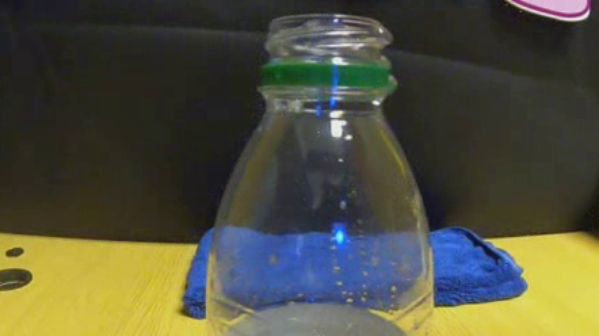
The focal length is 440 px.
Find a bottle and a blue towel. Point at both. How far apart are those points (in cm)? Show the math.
Bottle: at (321, 249), depth ≈ 9.8 cm
Blue towel: at (477, 273), depth ≈ 40.8 cm
Gap across the image ≈ 19.0 cm
Depth gap = 40.8 - 9.8 = 31.0 cm
Distance = √(gap across the image² + depth gap²) = √(19.0² + 31.0²) = 36.4 cm
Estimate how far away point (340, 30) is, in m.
0.100
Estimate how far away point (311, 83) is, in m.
0.100
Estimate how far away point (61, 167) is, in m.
0.422
